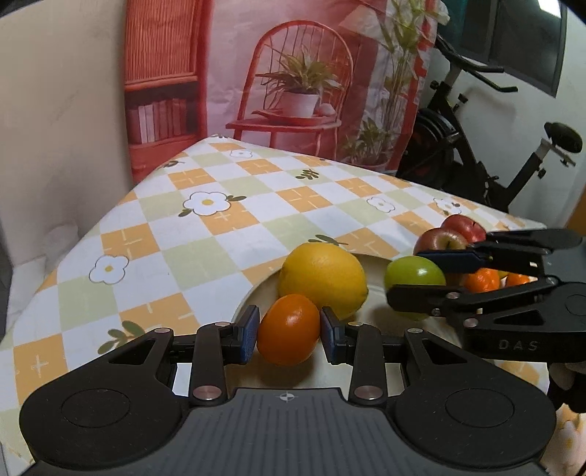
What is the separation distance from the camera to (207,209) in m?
0.318

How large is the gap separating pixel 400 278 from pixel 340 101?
37.26 inches

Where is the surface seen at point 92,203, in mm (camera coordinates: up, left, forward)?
(179, 780, 886)

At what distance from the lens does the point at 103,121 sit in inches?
28.90

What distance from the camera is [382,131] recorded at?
1155mm

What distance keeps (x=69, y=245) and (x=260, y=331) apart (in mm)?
1131

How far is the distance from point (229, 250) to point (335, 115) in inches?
35.01

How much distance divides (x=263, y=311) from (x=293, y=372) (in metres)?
0.050

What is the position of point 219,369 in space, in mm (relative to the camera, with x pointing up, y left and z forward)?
(-36, 20, 75)

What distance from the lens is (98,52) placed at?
22.36 inches

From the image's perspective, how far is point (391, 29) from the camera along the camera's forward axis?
798mm

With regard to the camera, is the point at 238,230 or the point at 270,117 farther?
the point at 270,117

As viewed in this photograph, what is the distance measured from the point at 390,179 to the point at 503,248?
35.9 centimetres

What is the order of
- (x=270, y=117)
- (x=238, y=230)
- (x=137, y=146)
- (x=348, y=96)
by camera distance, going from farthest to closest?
(x=348, y=96)
(x=270, y=117)
(x=137, y=146)
(x=238, y=230)

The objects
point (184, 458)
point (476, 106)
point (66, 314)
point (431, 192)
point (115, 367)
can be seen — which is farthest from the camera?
point (476, 106)

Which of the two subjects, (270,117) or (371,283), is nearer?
(371,283)

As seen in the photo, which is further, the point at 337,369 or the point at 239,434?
the point at 337,369

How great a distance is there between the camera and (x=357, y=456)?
0.041m

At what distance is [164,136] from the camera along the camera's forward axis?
649 mm

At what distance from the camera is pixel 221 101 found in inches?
27.21

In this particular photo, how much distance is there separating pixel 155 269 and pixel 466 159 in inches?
57.96

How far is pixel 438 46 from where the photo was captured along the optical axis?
0.952m

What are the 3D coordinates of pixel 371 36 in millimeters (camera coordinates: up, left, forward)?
(812, -323, 787)
